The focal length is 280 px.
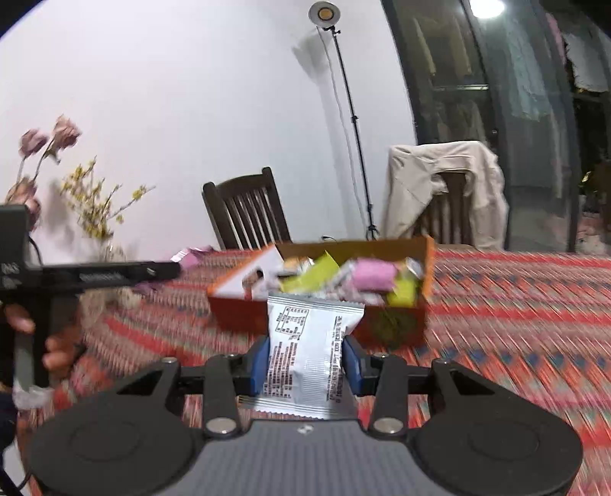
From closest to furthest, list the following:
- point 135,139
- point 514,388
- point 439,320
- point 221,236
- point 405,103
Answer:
point 514,388
point 439,320
point 135,139
point 221,236
point 405,103

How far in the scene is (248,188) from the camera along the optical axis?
1.13 meters

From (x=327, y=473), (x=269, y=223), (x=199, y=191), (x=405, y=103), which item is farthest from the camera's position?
(x=405, y=103)

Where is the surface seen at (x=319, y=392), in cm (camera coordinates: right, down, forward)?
(0.6, 5.1, 11.7)

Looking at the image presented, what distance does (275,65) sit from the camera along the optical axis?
4.116 feet

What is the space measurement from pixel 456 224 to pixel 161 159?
1.18 metres

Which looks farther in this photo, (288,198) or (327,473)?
(288,198)

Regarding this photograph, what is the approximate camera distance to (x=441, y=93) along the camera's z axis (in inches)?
58.51

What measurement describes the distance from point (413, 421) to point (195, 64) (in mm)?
1279

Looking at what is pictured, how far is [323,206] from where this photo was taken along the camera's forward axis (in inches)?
69.41

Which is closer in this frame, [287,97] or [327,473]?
[327,473]

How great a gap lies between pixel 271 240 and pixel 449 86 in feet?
5.34

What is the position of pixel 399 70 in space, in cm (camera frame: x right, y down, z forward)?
(59.9, -131.9, 139.9)

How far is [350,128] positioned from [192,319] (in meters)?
1.71

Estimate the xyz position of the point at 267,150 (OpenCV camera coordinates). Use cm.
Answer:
(-18.9, -60.2, 126.1)

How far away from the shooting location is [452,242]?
1.13 m

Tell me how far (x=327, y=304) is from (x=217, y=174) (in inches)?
40.56

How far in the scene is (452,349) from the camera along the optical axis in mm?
299

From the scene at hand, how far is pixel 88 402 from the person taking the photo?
0.05 metres

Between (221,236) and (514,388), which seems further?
(221,236)

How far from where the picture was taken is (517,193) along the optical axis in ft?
5.34

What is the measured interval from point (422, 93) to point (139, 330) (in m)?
2.06

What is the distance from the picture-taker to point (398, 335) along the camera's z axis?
1.037 feet
